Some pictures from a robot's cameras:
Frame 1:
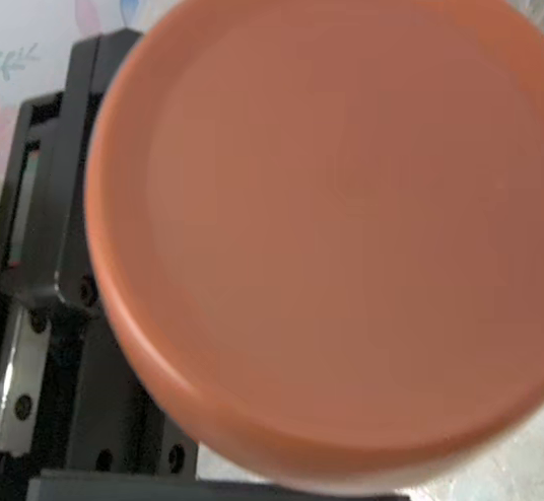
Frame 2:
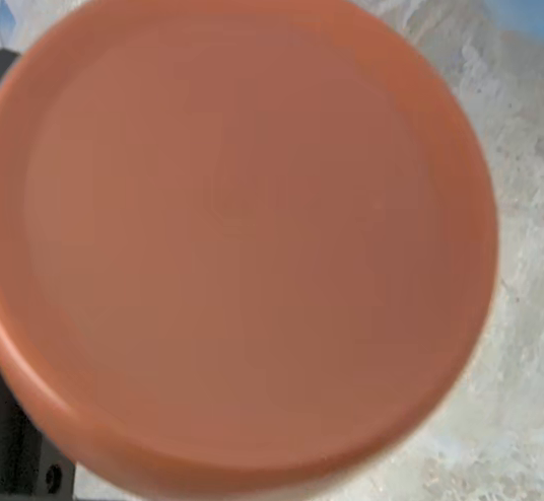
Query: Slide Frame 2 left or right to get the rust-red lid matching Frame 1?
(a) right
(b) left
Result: a
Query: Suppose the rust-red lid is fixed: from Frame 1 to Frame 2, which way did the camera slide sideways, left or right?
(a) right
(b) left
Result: a
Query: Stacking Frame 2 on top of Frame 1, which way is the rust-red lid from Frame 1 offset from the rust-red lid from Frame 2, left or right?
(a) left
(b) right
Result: b
